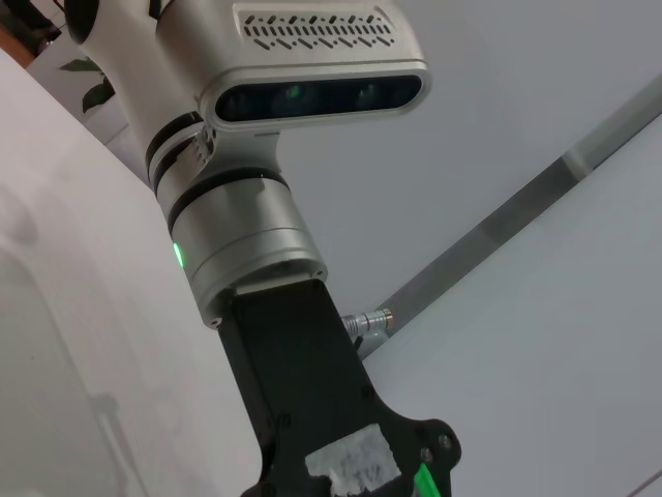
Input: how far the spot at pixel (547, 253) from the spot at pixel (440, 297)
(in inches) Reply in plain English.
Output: Roughly 6.3 inches.
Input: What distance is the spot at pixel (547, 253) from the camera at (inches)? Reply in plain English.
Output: About 30.0 inches.
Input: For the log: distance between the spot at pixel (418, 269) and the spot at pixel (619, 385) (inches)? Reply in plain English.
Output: Somewhere around 12.6 inches.
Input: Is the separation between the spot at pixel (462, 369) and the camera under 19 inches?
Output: No.
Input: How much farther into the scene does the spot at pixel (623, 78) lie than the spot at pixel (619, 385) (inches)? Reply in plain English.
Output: by 7.8 inches
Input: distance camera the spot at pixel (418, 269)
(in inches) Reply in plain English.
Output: 33.2 inches or so.
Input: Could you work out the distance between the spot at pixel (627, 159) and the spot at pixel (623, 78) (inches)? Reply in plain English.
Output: Estimated: 3.9 inches.
